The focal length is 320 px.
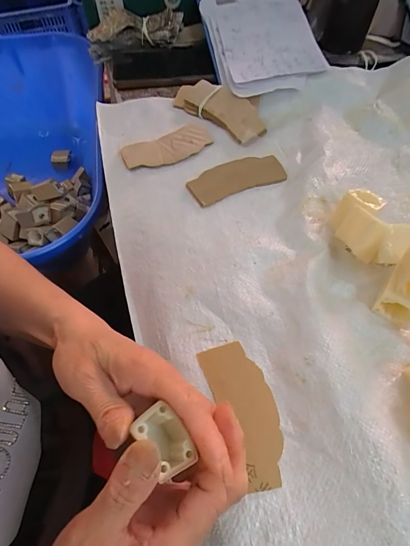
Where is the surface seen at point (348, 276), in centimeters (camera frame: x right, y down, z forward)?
(13.7, 0.5, 30.5)

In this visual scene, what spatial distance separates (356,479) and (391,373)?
9.3 cm

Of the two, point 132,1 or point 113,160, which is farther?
point 132,1

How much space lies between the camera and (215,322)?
282 mm

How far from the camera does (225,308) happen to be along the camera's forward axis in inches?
11.25

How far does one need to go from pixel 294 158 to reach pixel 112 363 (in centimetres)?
32.9

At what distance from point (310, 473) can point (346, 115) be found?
0.427 m

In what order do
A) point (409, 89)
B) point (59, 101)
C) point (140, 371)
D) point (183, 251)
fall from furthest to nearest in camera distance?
1. point (59, 101)
2. point (409, 89)
3. point (183, 251)
4. point (140, 371)

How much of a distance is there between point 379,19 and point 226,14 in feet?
0.853

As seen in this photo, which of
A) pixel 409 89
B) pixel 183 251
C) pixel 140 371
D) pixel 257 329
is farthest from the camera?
pixel 409 89

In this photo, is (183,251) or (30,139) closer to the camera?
(183,251)

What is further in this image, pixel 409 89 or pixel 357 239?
pixel 409 89

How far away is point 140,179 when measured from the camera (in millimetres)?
381

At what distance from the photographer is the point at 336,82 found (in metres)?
0.465

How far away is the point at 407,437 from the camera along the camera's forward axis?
0.224 metres

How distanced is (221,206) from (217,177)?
0.045 metres

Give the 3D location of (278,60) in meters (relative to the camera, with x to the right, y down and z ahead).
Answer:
(0.102, -0.292, 0.473)

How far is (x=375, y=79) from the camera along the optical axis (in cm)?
48.2

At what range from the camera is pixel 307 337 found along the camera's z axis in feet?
0.857

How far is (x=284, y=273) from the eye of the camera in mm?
303

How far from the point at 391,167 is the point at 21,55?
0.789 m

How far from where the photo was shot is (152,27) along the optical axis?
1.650 feet

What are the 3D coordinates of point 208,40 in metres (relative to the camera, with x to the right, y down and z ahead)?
(0.006, -0.337, 0.502)
